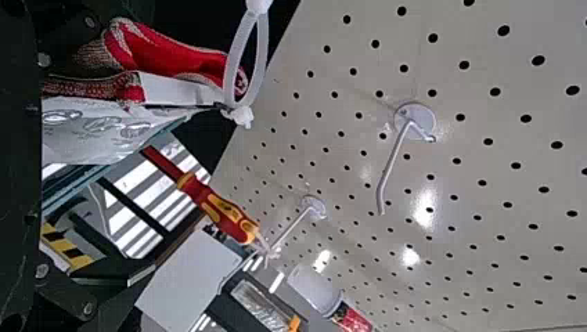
Question: Of the surface at (409, 107) and the surface at (404, 210), which sits deeper in the scene? Answer in a sentence.
Answer: Ranking the surface at (409, 107) and the surface at (404, 210) by depth, the farther comes out as the surface at (404, 210).

Question: the depth at the surface at (380, 168)? Use mm. Answer in a sentence.
Answer: Measured from the camera, the surface at (380, 168) is 294 mm away.

Question: Measure the straight-line distance from the surface at (404, 210) to the surface at (323, 282). Use mm. Answer in a sentence.
Answer: The distance separating the surface at (404, 210) and the surface at (323, 282) is roughly 115 mm.

Question: distance camera the surface at (323, 282)
Use mm. Answer in a sentence.
Answer: Looking through the camera, the surface at (323, 282) is about 319 mm away.

Question: Relative to the camera, is the surface at (558, 210) nearer than the surface at (525, 60)? (Y/N)
Answer: N.

Question: Report the point-to-point distance between the surface at (558, 210) and the surface at (525, 60). Use mm. Answer in a sentence.
Answer: A straight line from the surface at (558, 210) to the surface at (525, 60) would be 129 mm long.

Question: In this picture, how far from the camera is the surface at (508, 100)? Use mm. Answer in a sentence.
Answer: The range from the camera to the surface at (508, 100) is 207 mm.

Question: Distance, the surface at (508, 100) to the surface at (409, 107)? Use mm. Answer in a sentence.
Answer: The straight-line distance between the surface at (508, 100) and the surface at (409, 107) is 67 mm.

